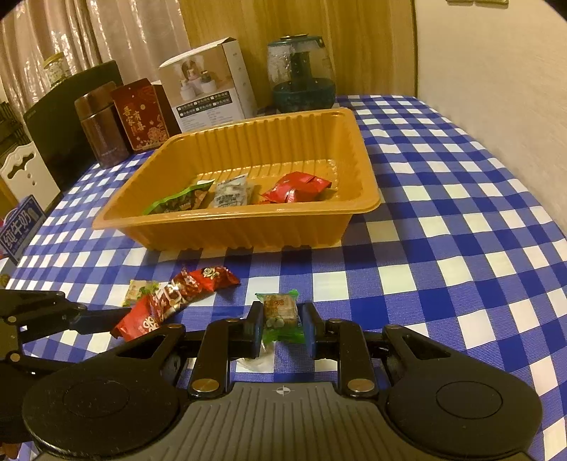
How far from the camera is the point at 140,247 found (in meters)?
0.29

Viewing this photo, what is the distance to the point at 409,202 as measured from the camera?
10.09 inches

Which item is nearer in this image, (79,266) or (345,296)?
(345,296)

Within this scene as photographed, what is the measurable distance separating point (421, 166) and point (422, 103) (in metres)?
0.31

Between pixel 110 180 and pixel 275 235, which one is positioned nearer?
pixel 275 235

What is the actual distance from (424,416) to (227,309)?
0.18 m

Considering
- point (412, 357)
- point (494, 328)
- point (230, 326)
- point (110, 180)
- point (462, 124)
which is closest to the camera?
point (412, 357)

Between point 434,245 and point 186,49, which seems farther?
point 186,49

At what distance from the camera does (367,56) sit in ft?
1.49

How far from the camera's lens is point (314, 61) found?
380mm

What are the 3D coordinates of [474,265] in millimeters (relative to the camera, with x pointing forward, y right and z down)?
(187, 167, 17)

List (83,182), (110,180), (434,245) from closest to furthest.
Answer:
(434,245) → (110,180) → (83,182)

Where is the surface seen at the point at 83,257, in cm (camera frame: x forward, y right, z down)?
(29.4, -27.9, 1.6)

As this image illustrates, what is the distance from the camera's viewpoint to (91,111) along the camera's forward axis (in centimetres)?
41.7

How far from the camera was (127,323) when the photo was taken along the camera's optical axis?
17.0 cm

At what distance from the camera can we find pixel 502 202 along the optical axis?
0.751 ft

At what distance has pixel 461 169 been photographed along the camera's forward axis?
0.28 metres

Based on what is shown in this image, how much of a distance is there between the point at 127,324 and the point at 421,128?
48.5 cm

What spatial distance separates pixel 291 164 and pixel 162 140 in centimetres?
33.3

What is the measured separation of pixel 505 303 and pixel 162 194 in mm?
393

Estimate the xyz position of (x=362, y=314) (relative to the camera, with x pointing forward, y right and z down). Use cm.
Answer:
(18.2, 5.8, 5.0)

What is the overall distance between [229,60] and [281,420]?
0.49 meters

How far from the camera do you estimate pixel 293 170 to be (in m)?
0.34
